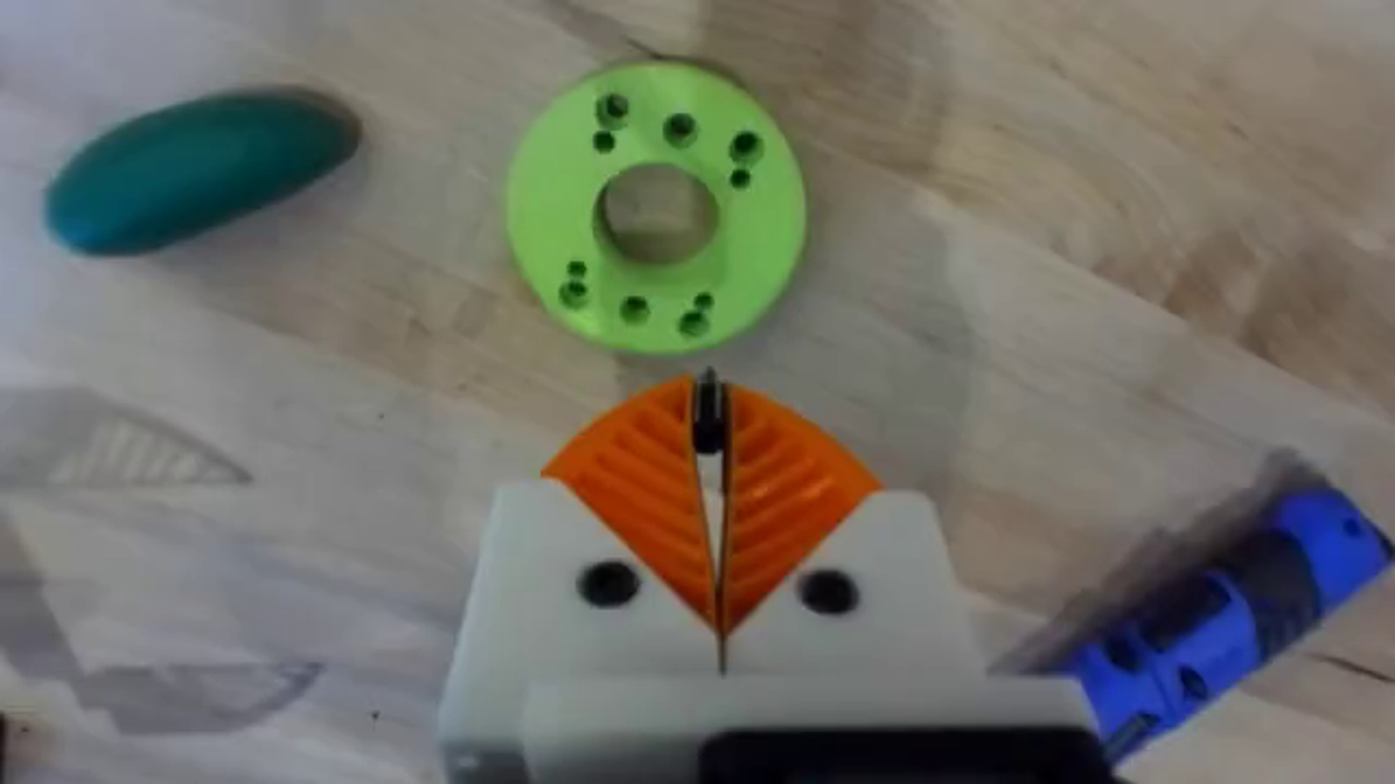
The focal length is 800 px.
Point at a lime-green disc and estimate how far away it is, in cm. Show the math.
Location: (657, 112)
Edge pixels: (508, 209), (805, 209)
Size in pixels = 805 - 508 = 297 px
Real size ≈ 8.7 cm
Depth = focal length · real size / size in pixels = 800 · 8.7 / 297 = 23.4 cm
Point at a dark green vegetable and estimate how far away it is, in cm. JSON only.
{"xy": [214, 155], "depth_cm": 21.5}
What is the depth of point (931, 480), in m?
0.31
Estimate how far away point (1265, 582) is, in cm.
30.1
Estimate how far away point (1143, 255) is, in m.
0.27
